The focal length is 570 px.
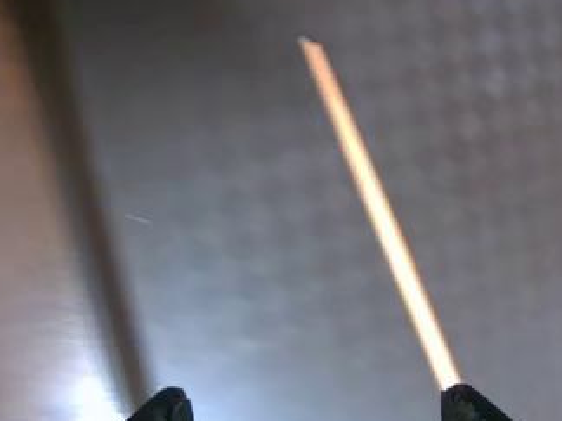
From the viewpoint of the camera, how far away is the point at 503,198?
0.871 feet

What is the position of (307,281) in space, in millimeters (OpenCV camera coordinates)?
(12, 30, 240)

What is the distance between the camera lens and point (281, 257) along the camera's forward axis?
0.24 meters

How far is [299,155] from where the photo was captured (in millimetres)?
234

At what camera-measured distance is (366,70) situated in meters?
0.24

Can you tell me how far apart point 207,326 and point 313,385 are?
0.06 meters

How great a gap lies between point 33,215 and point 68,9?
7.5cm

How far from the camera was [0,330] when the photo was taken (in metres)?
0.21

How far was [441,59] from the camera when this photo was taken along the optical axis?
24.9 centimetres

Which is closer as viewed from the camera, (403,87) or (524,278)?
(403,87)

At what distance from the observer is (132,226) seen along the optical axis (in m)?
0.22

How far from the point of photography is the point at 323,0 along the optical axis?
0.760ft

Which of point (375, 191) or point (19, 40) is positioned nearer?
point (19, 40)

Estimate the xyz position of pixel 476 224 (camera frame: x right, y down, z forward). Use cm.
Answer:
(9.2, 0.7, 26.2)

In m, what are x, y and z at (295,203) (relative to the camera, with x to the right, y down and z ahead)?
(0.007, -0.003, 0.236)

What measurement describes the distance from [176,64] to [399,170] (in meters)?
0.10

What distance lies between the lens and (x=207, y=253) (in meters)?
0.23

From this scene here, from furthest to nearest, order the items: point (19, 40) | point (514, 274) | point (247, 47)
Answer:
point (514, 274) > point (247, 47) > point (19, 40)

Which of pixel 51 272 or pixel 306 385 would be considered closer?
pixel 51 272

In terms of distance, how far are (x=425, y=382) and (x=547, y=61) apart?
165 mm

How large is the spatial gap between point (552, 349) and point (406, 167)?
12.8 centimetres

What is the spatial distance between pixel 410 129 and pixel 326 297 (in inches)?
3.25

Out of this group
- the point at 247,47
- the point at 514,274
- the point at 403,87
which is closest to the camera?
the point at 247,47
